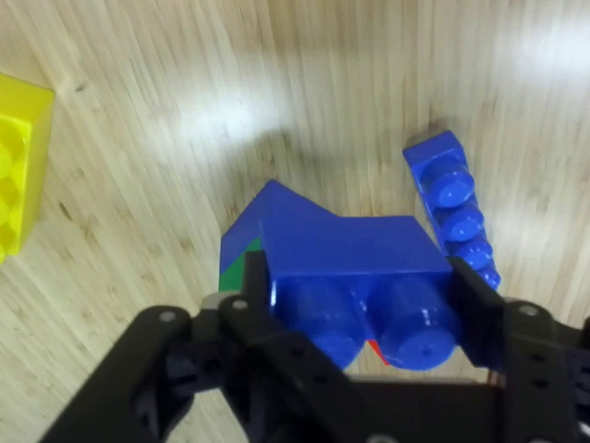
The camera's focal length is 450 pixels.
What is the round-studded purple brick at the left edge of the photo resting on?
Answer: The brick at the left edge is yellow, not purple, and it rests on a wooden surface.
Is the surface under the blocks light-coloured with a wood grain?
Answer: Yes, the surface is light-coloured with a visible wood grain.
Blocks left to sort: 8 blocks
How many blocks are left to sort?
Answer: There are 8 blocks left to sort.
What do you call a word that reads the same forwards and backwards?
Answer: A palindrome
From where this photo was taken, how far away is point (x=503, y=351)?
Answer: 0.102 m
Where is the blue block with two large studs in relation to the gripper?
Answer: It is held between the gripper's black jaws.
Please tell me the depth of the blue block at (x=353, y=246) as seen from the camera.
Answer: 0.156 m
